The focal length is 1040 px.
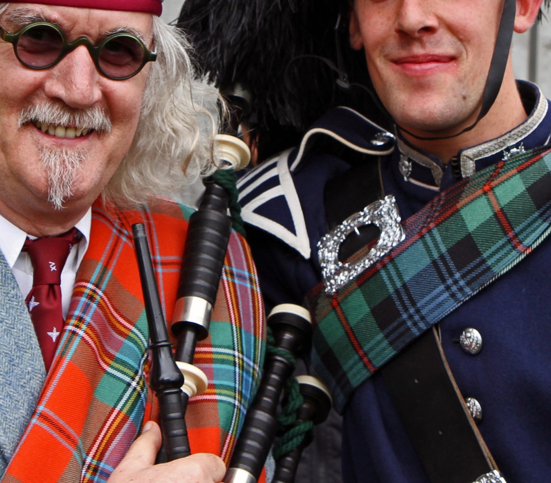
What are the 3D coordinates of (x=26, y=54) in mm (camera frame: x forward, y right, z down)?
(1890, -455, -342)

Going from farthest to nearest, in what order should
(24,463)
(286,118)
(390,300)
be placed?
(286,118)
(390,300)
(24,463)

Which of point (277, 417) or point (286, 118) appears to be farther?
point (286, 118)

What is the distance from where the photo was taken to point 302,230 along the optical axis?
227cm

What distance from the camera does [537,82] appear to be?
373 centimetres

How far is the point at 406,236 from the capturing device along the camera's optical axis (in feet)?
7.08

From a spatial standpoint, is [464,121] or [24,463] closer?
[24,463]

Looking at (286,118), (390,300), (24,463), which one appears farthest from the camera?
(286,118)

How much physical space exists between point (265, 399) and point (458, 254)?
0.48m

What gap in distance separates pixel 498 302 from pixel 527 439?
26cm

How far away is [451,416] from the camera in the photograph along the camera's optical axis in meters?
2.02

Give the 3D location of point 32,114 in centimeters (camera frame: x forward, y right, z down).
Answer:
(190, -45, -23)

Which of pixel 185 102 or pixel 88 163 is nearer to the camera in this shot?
pixel 88 163

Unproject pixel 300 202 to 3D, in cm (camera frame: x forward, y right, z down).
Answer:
(233, 6, -9)

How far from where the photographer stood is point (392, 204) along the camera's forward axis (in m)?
2.23

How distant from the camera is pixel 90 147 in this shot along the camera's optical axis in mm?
1954

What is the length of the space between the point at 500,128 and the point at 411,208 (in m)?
0.26

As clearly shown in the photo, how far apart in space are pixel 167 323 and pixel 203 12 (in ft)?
2.75

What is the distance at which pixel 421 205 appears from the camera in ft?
7.38

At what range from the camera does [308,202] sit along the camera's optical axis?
2.34m

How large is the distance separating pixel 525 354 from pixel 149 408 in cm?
72

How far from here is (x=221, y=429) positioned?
2.03 meters

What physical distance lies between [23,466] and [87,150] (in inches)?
22.5
